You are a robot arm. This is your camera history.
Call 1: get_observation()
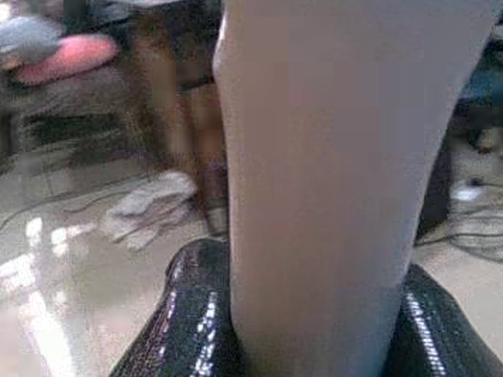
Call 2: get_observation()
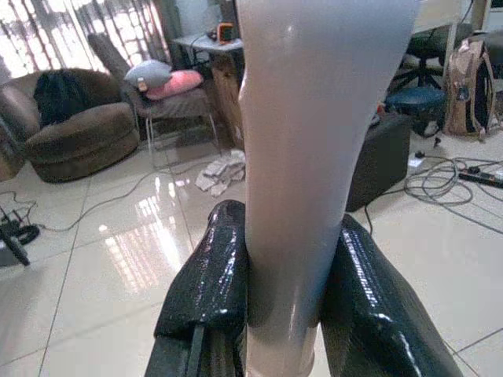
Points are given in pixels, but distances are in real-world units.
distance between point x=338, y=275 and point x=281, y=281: 1.2 centimeters
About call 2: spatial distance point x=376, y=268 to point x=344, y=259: 0.7 centimeters
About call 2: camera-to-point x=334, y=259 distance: 7.1 centimeters
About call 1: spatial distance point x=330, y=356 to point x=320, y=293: 0.9 centimeters
